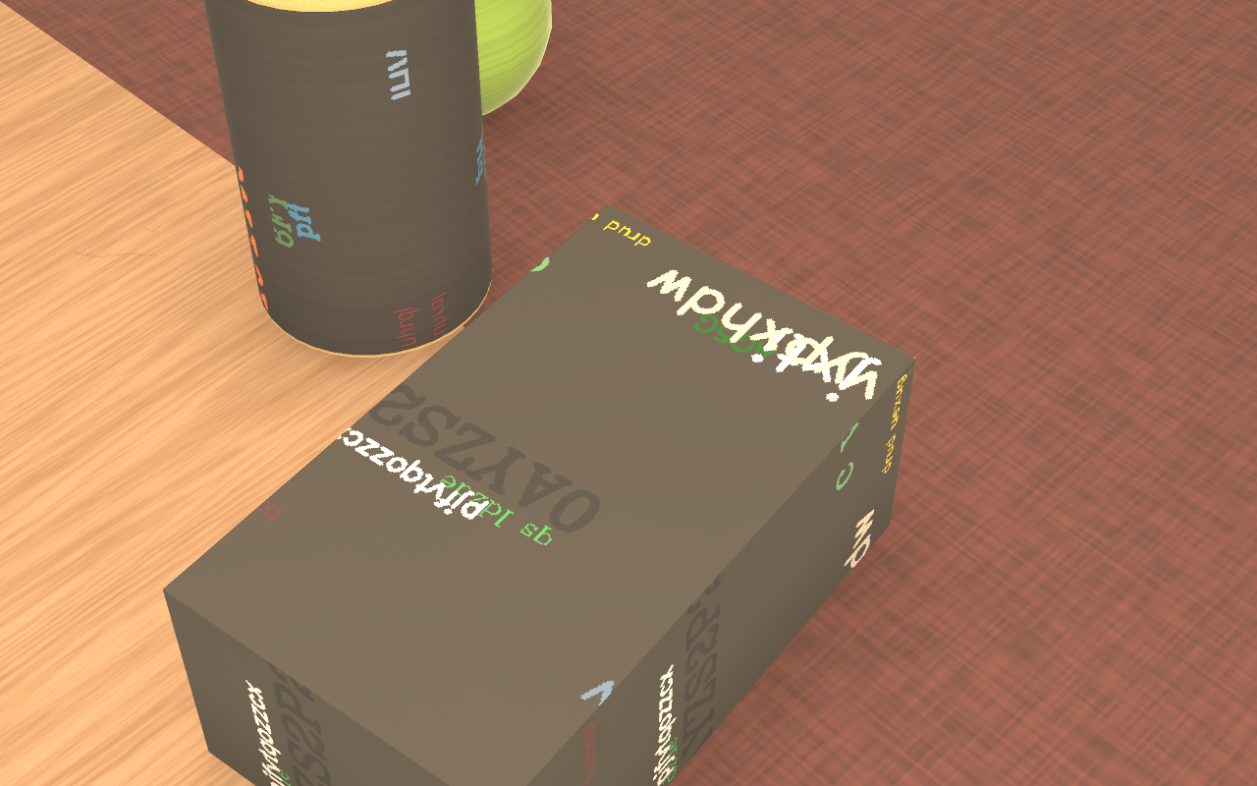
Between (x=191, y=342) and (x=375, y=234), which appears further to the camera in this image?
(x=191, y=342)

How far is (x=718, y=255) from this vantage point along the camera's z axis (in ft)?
1.84

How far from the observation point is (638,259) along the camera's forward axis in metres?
0.46

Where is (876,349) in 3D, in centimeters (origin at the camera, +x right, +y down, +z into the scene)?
(5.7, -1.0, 44.3)

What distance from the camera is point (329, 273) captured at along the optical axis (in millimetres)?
500

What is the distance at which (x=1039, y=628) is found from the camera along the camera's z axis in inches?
18.41

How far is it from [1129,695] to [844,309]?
5.64 inches

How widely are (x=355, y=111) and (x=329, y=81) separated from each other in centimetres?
1.1

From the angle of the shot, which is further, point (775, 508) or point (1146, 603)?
point (1146, 603)

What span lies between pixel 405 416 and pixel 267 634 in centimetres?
6.4

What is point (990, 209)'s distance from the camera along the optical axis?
1.884ft

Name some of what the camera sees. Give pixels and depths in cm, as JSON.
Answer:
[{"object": "box", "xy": [553, 534], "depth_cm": 40.4}]

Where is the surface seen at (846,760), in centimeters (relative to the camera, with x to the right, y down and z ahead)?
(5.0, 8.5, 44.1)

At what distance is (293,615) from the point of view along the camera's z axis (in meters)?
0.39

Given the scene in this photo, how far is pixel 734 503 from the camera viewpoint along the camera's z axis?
411mm

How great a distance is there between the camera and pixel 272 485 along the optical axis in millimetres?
496

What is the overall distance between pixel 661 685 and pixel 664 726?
0.056ft

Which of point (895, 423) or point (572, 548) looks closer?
point (572, 548)
